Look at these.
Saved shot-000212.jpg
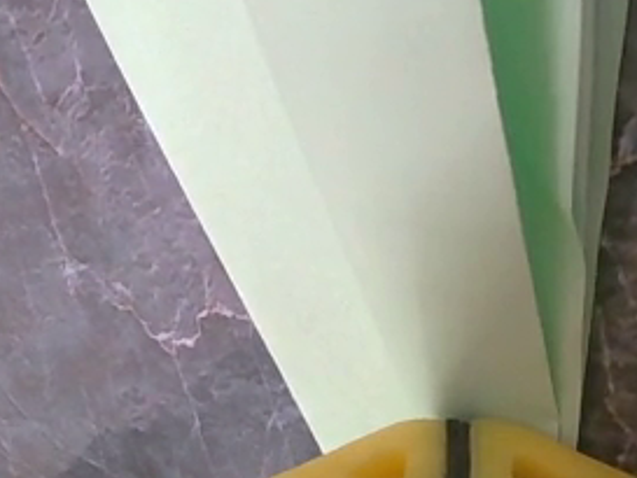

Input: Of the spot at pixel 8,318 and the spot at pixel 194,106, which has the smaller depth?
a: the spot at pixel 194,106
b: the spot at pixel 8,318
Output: a
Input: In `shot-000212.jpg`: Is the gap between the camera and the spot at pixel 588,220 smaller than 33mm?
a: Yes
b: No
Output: b
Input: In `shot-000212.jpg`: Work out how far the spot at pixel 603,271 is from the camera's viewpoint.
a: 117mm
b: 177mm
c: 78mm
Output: c
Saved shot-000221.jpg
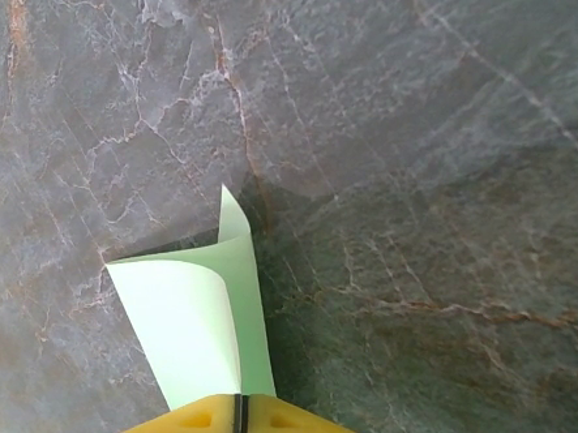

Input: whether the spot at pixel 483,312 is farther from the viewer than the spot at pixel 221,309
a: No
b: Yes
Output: a
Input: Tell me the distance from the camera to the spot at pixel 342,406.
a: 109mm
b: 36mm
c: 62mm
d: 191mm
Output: a
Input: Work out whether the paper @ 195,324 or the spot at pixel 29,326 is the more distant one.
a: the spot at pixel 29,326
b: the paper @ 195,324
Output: a
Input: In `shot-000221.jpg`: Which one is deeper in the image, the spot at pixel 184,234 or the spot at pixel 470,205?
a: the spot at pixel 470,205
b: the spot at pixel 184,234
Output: b
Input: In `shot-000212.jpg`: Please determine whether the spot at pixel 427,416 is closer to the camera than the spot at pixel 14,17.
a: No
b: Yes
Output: b
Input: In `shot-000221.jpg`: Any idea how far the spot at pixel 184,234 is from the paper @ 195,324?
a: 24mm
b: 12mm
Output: a
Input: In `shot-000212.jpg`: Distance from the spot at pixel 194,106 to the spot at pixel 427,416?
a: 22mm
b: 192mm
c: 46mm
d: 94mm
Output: c
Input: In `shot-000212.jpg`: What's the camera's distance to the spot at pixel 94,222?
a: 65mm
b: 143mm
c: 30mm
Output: b
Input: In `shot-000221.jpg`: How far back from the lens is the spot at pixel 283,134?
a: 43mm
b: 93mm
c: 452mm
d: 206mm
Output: b
